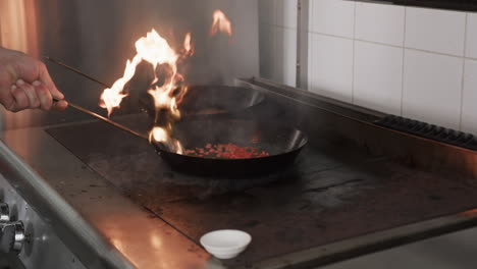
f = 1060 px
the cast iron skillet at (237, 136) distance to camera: 2.1 metres
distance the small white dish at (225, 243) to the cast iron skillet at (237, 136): 0.6 metres
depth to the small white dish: 1.6 metres
